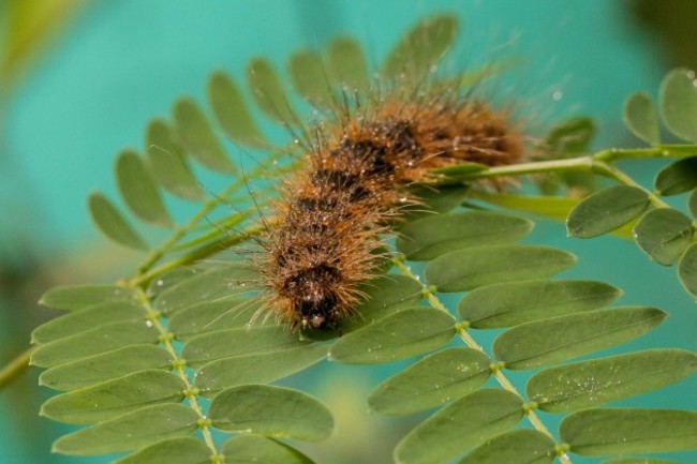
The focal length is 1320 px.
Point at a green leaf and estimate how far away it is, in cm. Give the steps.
Location: (573, 334)
Opposite edges: (493, 352), (667, 315)
Span in pixels = sqrt((667 - 493)**2 + (352 - 315)**2) = 178 px
Actual span ~ 1.5 cm
Depth = focal length * actual span / span in pixels = 1320 * 1.5 / 178 = 11.1 cm
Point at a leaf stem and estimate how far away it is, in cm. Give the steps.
Location: (180, 371)
Opposite edges: (137, 287), (219, 461)
Span in pixels = sqrt((219 - 137)**2 + (461 - 287)**2) = 192 px
Actual span ~ 1.7 cm
Depth = focal length * actual span / span in pixels = 1320 * 1.7 / 192 = 11.7 cm
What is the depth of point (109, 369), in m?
0.115
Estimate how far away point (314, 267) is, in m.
0.124
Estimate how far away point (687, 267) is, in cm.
11.2
